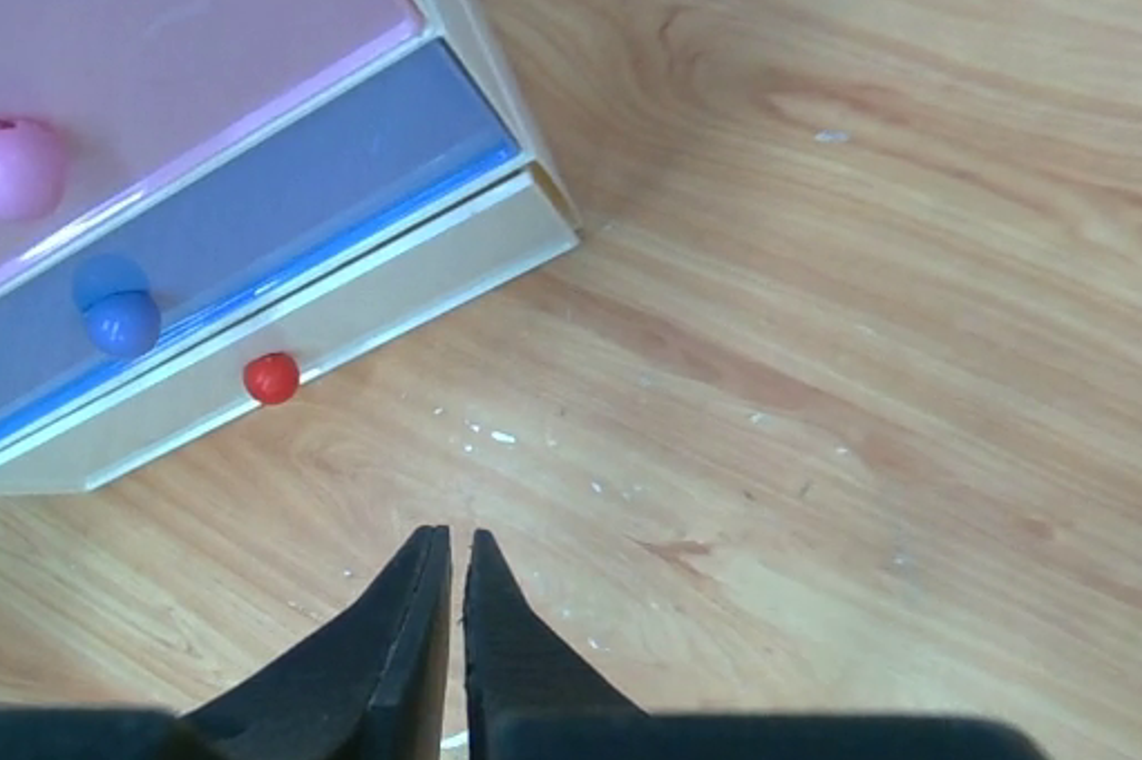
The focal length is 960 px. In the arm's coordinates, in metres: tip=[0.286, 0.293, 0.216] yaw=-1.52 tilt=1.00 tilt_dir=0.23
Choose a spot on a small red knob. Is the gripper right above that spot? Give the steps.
Small red knob: pixel (271, 376)
Going straight down, the gripper lands at: (622, 543)
Error right in the picture ≈ -0.110 m
Error up in the picture ≈ 0.056 m
Picture right, in the arm's axes = (cos(yaw), sin(yaw)) = (cos(-1.52), sin(-1.52)) = (0.051, -0.999)
Picture up, in the arm's axes = (-sin(yaw), cos(yaw)) = (0.999, 0.051)
Move = error right × picture right + error up × picture up = -0.110 × (0.051, -0.999) + 0.056 × (0.999, 0.051) = (0.050, 0.113) m
New position = tip + move = (0.286, 0.293) + (0.050, 0.113) = (0.336, 0.406) m
Distance to move = √(0.050² + 0.113²) = 0.124 m
Lined up (within 0.02 m)? 0.124 ≥ 0.02, so no
